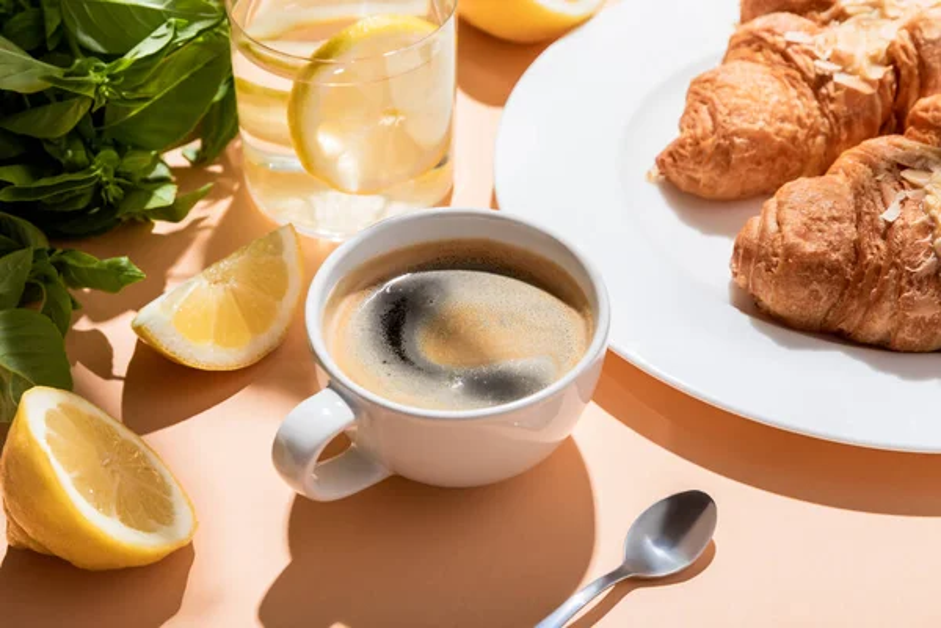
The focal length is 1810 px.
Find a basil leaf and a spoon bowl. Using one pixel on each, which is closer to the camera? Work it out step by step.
Basil leaf: pixel (168, 110), depth: about 64.9 cm
Spoon bowl: pixel (670, 534), depth: about 53.4 cm
Comparison: 53.4 < 64.9
Answer: spoon bowl
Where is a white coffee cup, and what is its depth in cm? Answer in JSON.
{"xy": [432, 429], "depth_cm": 50.3}
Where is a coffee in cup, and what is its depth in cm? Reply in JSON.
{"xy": [458, 324], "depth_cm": 54.5}
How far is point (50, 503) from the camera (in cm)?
50.8
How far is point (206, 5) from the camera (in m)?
0.643
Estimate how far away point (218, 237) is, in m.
0.652
